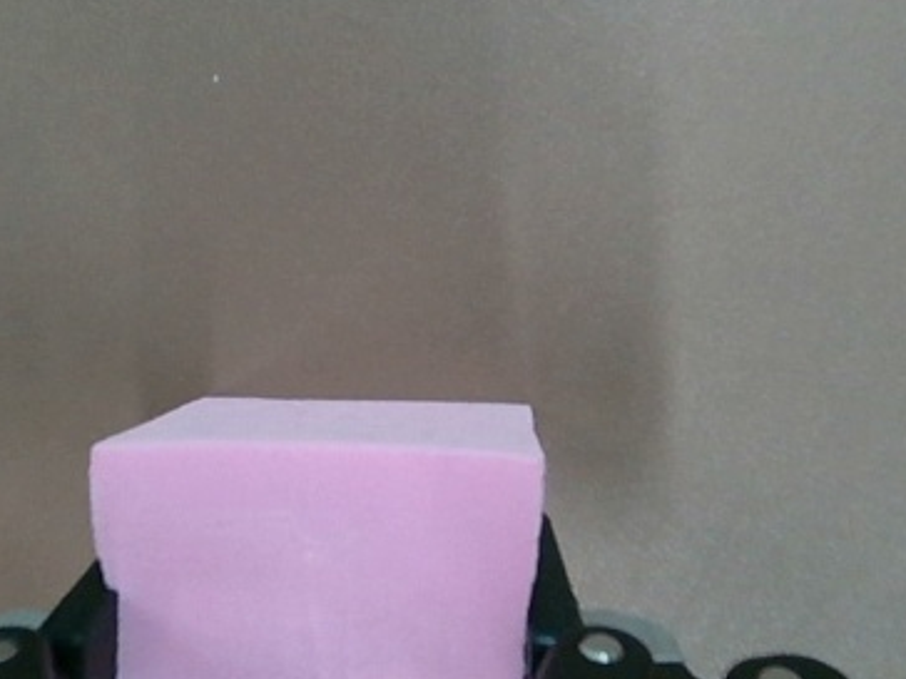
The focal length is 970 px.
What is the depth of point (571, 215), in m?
0.181
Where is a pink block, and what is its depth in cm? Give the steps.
Position in the image: (319, 563)
Opposite edges: (123, 607), (524, 613)
Size in the image = sqrt((524 - 123)**2 + (613 - 607)**2) = 401 px
True size ~ 5.3 cm
Depth = focal length * true size / size in the image = 970 * 5.3 / 401 = 12.8 cm
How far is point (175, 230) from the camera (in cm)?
18.9
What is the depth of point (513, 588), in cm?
12.5
